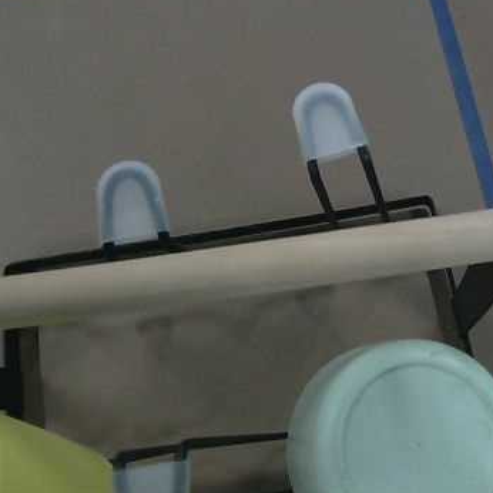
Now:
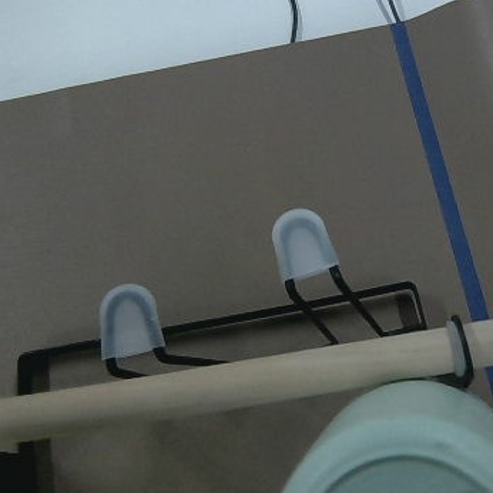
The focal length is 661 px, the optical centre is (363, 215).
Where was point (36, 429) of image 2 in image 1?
[23, 313]
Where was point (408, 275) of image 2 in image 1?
[425, 190]
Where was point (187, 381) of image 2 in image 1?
[198, 261]
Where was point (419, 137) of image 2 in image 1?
[439, 45]
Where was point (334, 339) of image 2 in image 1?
hidden
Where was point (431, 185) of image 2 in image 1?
[450, 97]
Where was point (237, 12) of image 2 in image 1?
out of view
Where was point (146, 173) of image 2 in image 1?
[142, 77]
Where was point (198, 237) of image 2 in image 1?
[200, 146]
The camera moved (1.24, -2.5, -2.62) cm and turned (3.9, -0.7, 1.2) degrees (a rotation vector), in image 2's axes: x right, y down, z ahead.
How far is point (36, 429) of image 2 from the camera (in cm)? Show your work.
Same point in image 1: (23, 313)
Lens distortion: small
Corrected for the turn = (23, 313) rotated by (-3.9, 0.7, -1.2) degrees = (31, 366)
Parallax in y = 366 - 429 = -63 px
Pixels from centre = 366 - 215 = 151 px
Depth = (focal length * move down - pixels from centre * move ahead) / parallax = (661 * (-2.5) - 151 * (-2.62)) / (-63) = (-1652.5 - (-395.62)) / (-63) = -1256.88 / (-63) = 20.0 cm
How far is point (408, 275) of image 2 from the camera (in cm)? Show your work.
Same point in image 1: (425, 190)
Lens distortion: small
Corrected for the turn = (425, 190) rotated by (-3.9, 0.7, -1.2) degrees = (433, 234)
Parallax in y = 234 - 275 = -41 px
Pixels from centre = 234 - 215 = 19 px
Depth = (focal length * move down - pixels from centre * move ahead) / parallax = (661 * (-2.5) - 19 * (-2.62)) / (-41) = (-1652.5 - (-49.78)) / (-41) = -1602.72 / (-41) = 39.1 cm
